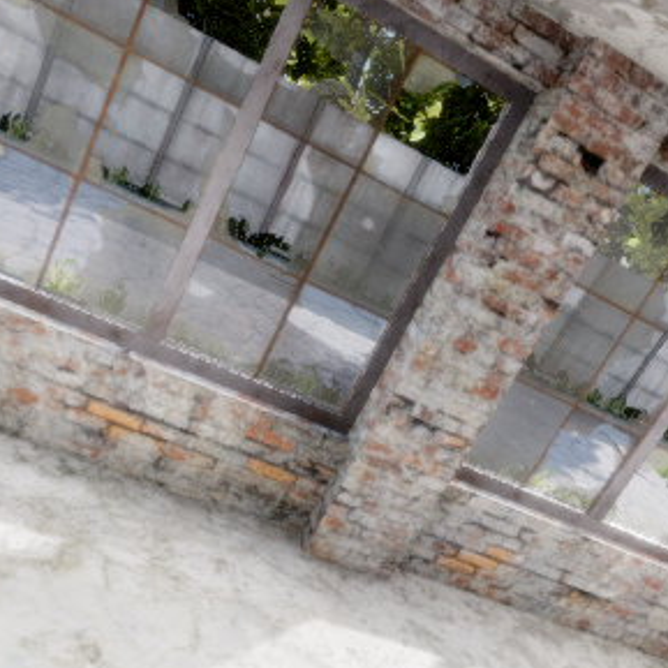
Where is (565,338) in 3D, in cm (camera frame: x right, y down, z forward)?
(655, 21, 2080)

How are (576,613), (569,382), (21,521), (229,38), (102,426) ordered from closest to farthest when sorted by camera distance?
(21,521)
(102,426)
(576,613)
(229,38)
(569,382)

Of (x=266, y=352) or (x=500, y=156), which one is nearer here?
(x=500, y=156)

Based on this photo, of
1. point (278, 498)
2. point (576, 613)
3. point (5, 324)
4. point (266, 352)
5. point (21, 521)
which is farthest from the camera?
point (266, 352)

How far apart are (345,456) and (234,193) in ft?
48.6

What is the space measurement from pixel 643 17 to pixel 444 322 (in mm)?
1679

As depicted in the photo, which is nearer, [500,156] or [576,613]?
[500,156]

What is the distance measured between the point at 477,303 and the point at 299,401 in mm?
1199

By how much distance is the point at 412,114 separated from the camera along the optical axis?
19.6m

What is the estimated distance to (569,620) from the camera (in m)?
5.13

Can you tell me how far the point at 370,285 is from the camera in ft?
64.3

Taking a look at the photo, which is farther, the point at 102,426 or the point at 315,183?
the point at 315,183

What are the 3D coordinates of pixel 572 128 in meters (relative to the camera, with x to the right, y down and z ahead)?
(1.19, -1.01, 3.76)

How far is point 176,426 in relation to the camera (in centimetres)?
423

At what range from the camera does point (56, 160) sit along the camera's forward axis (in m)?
16.4

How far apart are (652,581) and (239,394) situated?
10.7ft

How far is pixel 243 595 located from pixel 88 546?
82 cm

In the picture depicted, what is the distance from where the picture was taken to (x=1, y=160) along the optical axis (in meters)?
14.2

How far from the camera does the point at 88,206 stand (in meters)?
14.2

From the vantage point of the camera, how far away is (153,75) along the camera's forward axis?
17289 millimetres

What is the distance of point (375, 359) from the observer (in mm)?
4379

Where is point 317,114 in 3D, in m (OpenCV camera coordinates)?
(-0.36, -5.16, 18.14)

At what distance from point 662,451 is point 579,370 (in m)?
3.36
